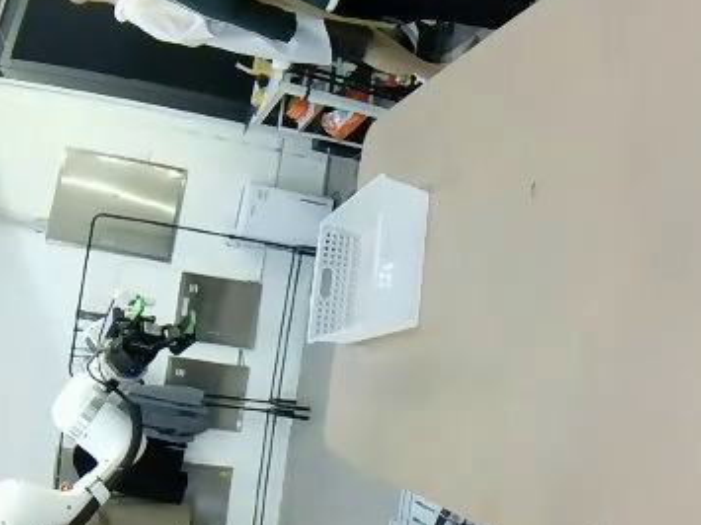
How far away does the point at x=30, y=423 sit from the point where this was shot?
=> 3.796 m
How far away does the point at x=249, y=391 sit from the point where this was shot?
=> 4.219 m
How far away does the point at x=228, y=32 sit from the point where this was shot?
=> 2.295 m
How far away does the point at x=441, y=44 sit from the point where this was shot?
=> 3.213 m
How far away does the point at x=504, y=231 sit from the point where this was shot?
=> 0.761 m
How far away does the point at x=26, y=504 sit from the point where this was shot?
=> 1.063 m
